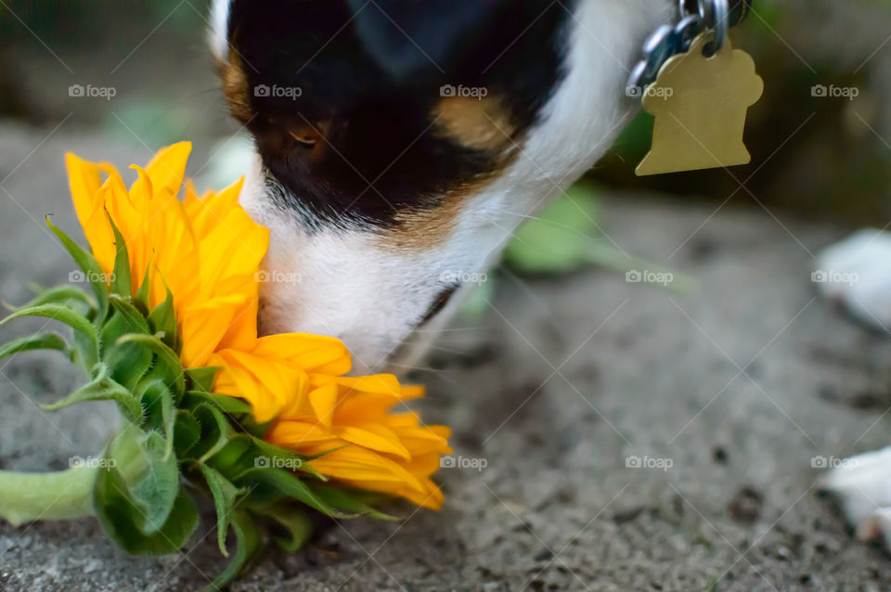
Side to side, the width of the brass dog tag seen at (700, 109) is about 3cm.
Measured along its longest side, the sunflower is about 12cm.
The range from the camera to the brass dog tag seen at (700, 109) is 29cm.
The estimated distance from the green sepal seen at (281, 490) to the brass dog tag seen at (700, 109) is 14cm.
